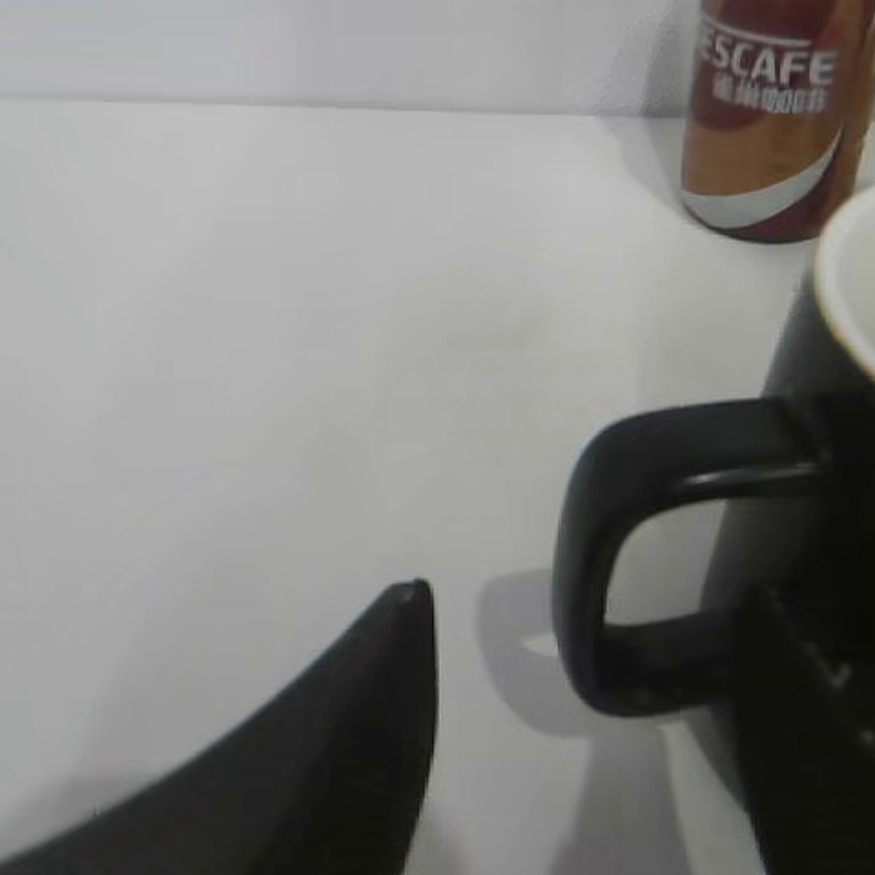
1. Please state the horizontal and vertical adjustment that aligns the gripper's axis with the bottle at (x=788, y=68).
right 0.059 m, up 0.074 m
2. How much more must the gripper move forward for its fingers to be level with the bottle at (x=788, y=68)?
around 0.172 m
